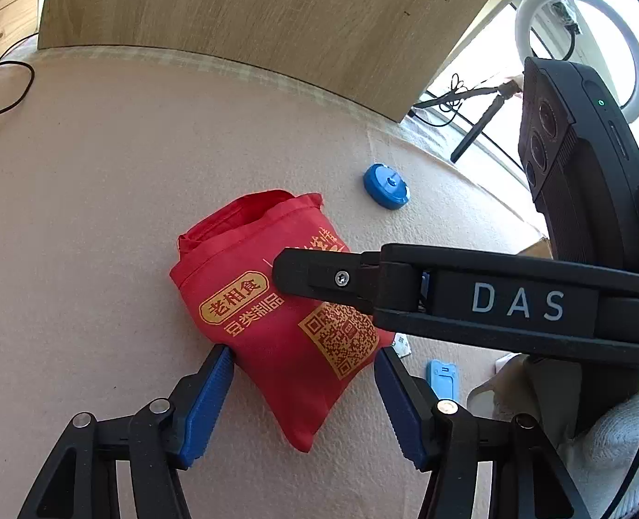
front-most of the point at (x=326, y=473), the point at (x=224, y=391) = the point at (x=224, y=391)
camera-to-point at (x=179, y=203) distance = 170 mm
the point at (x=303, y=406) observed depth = 110 mm
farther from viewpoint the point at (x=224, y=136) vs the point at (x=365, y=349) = the point at (x=224, y=136)
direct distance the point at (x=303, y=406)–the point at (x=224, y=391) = 34 mm
